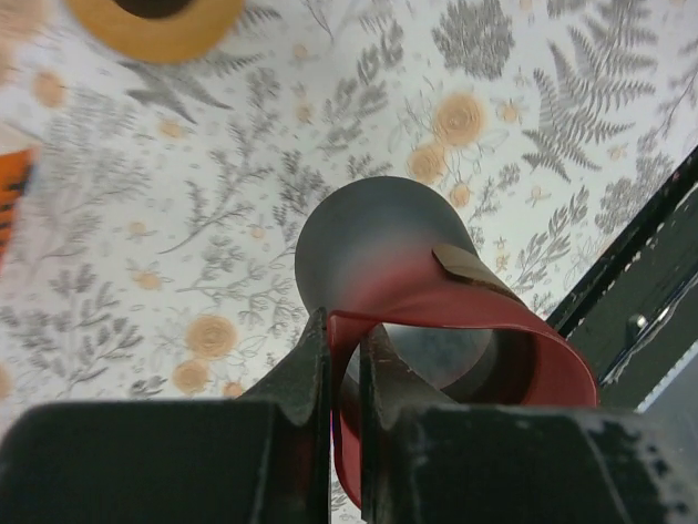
What's the camera depth reading for the jar at pixel <380, 239>?
6.6 inches.
What is the direct line distance between the surface at <325, 20> and the surface at <131, 322>?
10.7 inches.
Which is nearest the camera out of the surface at <264, 188> and the surface at <642, 255>?
The surface at <264, 188>.
Which is closest to the camera between the surface at <131, 322> and the surface at <367, 255>?
The surface at <367, 255>.
Please estimate how far the jar at pixel <380, 239> lies from the surface at <367, 255>.
0.4 inches.
how far away is the surface at <435, 483> from the camera in this shot
1.2 inches.
